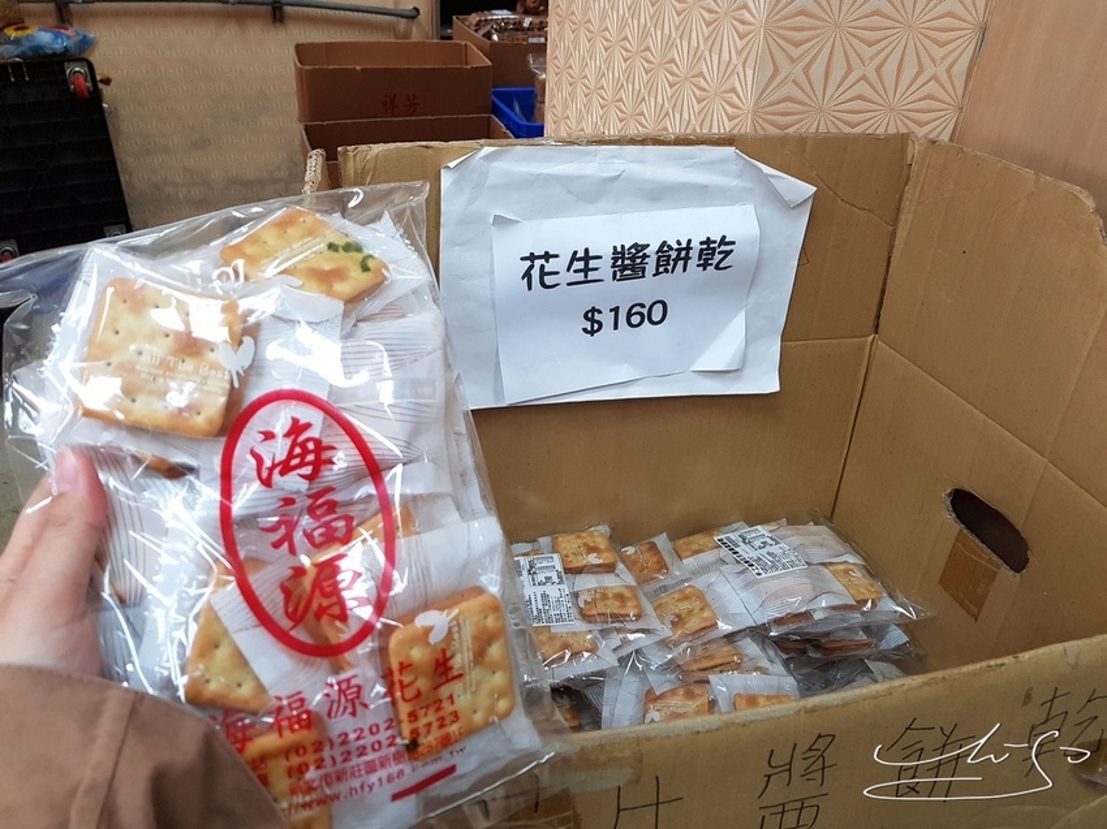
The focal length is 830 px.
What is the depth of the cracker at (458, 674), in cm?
36.2
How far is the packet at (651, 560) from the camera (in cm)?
76.8
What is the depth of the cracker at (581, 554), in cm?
76.9
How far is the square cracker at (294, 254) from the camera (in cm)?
37.0
